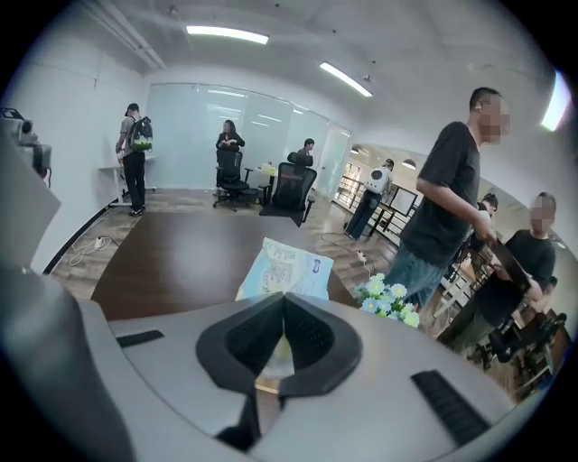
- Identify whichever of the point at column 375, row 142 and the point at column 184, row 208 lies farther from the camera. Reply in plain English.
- Of the point at column 375, row 142 and the point at column 184, row 208, the more remote from the camera is the point at column 375, row 142.
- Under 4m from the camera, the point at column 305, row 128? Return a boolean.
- True
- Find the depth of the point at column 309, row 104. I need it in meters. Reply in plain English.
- The distance between the lens and the point at column 309, row 104 is 2.68m.
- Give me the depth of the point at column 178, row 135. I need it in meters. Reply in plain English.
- The point at column 178, row 135 has a depth from the camera of 2.14m.
